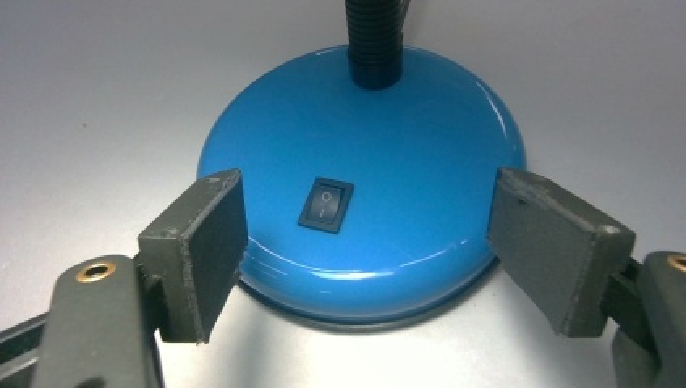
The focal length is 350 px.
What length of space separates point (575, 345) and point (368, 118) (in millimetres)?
110

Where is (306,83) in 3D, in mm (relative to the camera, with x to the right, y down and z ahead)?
(-17, -51, 163)

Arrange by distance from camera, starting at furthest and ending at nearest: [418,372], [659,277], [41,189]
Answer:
[41,189] → [418,372] → [659,277]

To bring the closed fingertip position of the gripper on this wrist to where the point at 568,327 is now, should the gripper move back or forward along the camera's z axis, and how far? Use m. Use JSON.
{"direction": "back", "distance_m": 0.041}

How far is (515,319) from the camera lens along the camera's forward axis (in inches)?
4.84

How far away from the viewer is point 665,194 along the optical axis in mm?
143

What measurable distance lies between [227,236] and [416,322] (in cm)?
7.7

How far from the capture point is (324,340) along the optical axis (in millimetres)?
125

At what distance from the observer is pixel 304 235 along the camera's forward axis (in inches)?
4.83

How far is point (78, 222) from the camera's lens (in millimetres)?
163

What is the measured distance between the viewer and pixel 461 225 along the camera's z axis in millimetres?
120

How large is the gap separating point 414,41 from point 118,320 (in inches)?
8.32

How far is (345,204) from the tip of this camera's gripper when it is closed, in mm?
16

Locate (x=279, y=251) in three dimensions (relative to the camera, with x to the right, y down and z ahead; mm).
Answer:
(-22, 20, 121)

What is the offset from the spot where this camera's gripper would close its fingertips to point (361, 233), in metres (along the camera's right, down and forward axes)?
(-0.002, 0.007, 0.009)

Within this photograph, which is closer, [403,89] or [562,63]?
[403,89]

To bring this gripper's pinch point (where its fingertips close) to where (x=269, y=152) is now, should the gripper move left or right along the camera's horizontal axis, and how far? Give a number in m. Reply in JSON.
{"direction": "left", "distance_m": 0.039}

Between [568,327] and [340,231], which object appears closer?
[568,327]

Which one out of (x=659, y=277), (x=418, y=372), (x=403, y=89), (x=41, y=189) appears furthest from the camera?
(x=41, y=189)

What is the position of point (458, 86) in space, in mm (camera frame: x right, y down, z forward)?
(51, -47, 154)

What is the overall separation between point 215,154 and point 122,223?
5.9 centimetres

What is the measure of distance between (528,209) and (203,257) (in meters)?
0.073

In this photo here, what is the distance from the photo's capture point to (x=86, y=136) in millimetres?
195

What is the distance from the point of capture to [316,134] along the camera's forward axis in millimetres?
146

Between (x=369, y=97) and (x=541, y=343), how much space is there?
4.48 inches

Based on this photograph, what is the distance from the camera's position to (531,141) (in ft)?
0.539

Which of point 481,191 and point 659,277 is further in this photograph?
point 481,191
